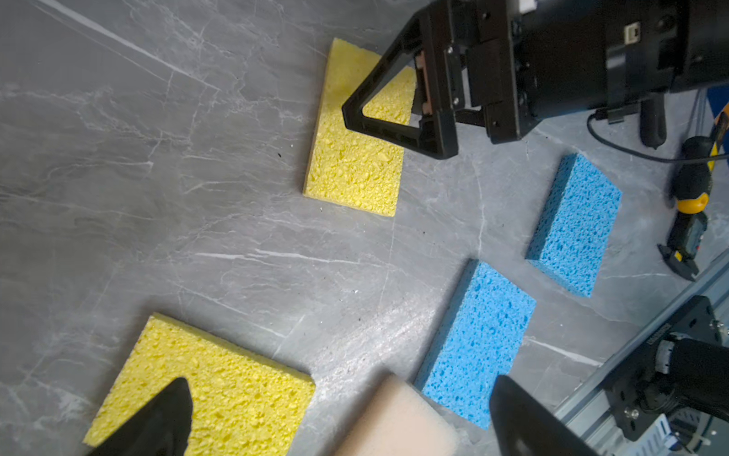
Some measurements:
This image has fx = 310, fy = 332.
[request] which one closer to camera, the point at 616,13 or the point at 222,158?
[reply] point at 616,13
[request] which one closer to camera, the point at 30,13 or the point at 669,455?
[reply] point at 30,13
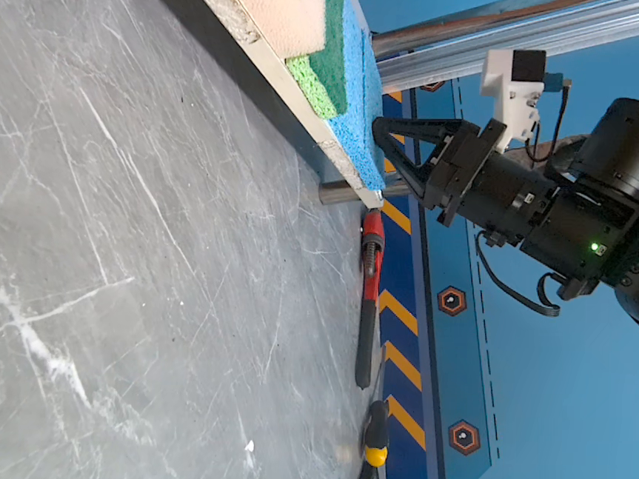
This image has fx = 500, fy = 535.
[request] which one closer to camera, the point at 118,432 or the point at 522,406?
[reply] point at 118,432
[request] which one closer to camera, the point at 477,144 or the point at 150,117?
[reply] point at 150,117
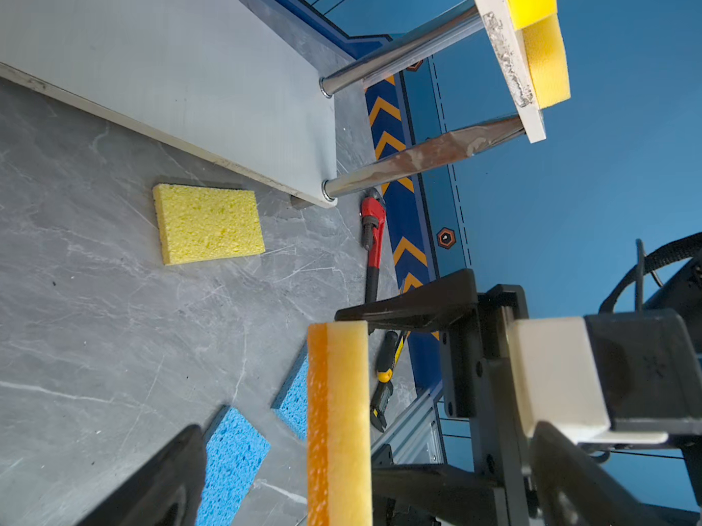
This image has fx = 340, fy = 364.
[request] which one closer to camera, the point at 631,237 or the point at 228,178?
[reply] point at 228,178
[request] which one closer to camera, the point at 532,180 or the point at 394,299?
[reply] point at 394,299
